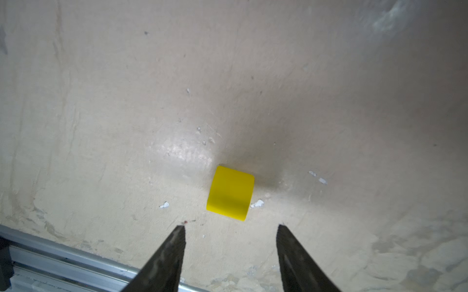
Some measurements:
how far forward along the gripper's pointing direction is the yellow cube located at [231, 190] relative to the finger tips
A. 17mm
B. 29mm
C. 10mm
B.
